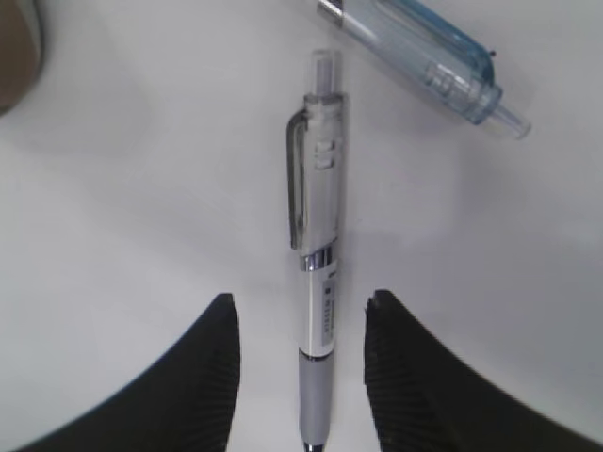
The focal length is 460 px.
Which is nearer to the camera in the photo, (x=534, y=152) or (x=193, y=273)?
(x=534, y=152)

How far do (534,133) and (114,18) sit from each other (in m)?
0.121

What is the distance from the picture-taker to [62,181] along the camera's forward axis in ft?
0.523

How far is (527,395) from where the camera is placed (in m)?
0.158

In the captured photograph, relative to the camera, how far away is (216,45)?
0.131 metres

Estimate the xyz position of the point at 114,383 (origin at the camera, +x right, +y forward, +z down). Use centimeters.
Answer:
(-8.0, 19.6, 7.4)

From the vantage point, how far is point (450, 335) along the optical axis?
0.507 feet

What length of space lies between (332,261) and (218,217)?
0.134 feet

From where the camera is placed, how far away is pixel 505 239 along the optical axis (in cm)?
13.7

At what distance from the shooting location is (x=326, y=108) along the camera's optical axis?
0.419 feet

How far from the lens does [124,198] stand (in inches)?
6.19

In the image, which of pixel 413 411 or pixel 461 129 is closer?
pixel 413 411

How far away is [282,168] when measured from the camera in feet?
0.462

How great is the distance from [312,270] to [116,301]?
0.273ft

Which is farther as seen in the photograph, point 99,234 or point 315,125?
point 99,234

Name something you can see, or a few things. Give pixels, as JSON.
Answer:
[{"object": "clear blue-tinted pen", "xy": [429, 61]}]

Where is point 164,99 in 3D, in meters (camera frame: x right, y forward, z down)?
(-0.042, 0.140, -0.033)

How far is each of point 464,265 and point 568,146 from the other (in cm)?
4.4
